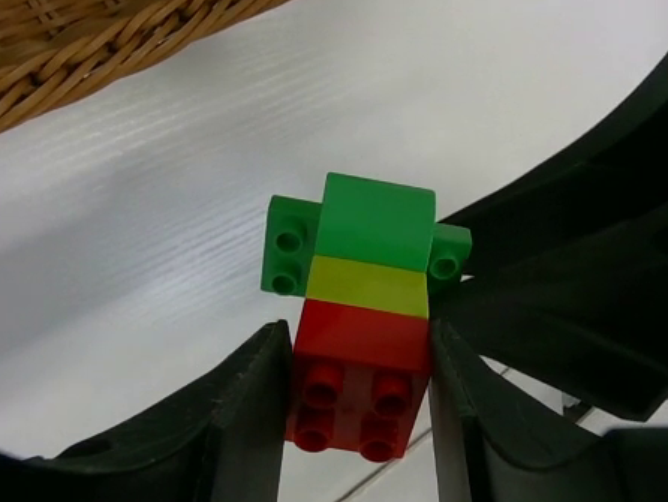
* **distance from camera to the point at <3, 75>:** 19.1 cm.
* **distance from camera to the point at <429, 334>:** 13.7 cm.
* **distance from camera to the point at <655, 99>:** 17.3 cm.
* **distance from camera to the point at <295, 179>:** 32.5 cm.
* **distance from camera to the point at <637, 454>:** 3.5 cm.
